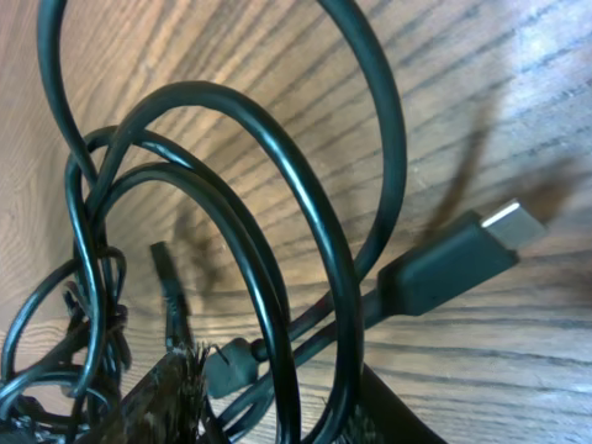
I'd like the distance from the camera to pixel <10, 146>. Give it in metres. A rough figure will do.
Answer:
Around 0.34 m
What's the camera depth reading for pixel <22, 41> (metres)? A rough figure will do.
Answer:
Around 0.27 m
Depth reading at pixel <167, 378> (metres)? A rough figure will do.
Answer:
Around 0.07 m
